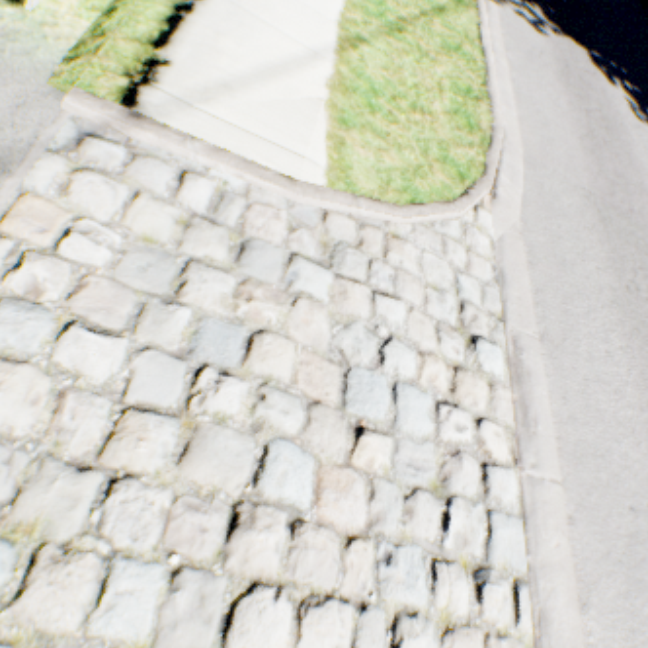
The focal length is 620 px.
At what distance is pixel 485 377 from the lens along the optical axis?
4.30 metres

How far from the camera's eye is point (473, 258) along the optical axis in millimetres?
5193

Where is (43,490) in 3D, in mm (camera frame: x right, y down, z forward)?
(-1106, 682, 2650)

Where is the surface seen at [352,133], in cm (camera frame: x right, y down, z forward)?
(28, -158, 534)

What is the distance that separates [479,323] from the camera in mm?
4665

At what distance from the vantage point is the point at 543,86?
8921 millimetres

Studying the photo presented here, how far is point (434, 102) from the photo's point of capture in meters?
6.50

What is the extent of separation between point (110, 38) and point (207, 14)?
1.09 meters

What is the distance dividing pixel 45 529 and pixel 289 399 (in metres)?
1.31

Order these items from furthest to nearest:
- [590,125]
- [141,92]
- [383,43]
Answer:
[590,125] → [383,43] → [141,92]

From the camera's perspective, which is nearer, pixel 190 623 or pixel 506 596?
pixel 190 623

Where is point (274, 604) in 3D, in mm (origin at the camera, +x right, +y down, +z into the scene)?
(-201, 1222, 2692)

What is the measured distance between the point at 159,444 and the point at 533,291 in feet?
11.9

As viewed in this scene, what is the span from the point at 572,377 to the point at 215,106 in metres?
3.40

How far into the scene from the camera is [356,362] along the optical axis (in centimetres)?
383

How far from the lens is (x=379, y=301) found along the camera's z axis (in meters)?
4.27

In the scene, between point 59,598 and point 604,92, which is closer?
point 59,598

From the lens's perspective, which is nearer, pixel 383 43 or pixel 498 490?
pixel 498 490

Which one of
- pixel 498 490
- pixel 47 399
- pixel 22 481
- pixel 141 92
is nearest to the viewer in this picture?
pixel 22 481

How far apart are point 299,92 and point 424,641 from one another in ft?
14.0

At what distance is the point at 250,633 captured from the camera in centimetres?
258

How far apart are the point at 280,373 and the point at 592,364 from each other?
2996 mm

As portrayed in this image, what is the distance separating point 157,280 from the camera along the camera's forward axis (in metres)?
3.57
